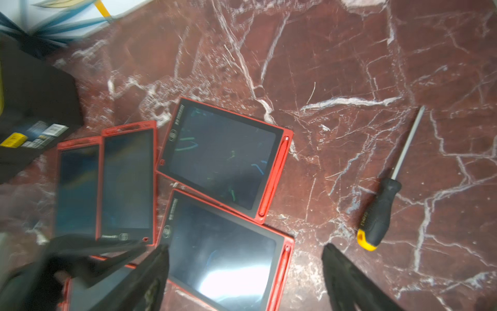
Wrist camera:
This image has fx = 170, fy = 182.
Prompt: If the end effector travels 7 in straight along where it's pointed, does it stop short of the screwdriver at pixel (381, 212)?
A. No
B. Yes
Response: A

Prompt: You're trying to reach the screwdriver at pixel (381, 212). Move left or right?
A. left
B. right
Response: B

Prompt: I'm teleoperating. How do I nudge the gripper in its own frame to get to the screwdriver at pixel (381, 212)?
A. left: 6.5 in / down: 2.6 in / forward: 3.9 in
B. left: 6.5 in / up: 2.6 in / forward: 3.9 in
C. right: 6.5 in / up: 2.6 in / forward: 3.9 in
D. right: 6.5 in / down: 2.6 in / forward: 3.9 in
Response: D

